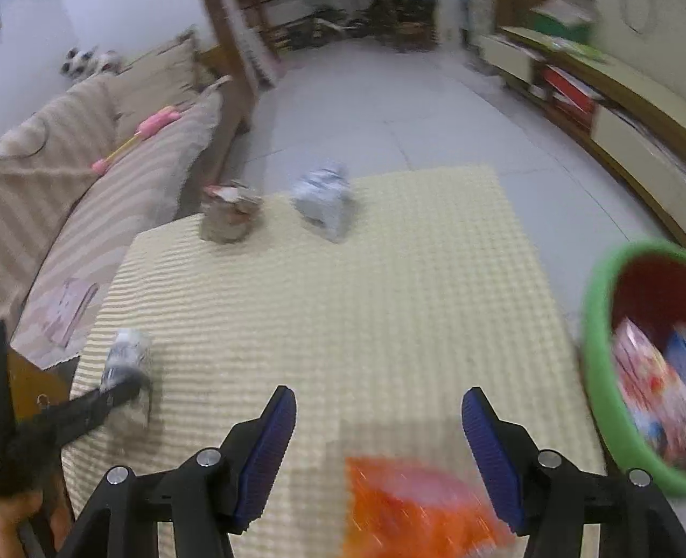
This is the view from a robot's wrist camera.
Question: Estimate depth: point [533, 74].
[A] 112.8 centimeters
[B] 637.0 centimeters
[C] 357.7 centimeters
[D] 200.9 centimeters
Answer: A

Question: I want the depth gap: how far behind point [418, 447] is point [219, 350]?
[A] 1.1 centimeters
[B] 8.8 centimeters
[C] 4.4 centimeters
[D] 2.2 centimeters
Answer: B

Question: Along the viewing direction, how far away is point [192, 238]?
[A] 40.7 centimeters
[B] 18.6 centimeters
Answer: A

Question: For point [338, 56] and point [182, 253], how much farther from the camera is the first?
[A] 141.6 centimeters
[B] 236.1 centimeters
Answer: B

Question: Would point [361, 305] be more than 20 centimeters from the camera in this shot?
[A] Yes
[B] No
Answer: A

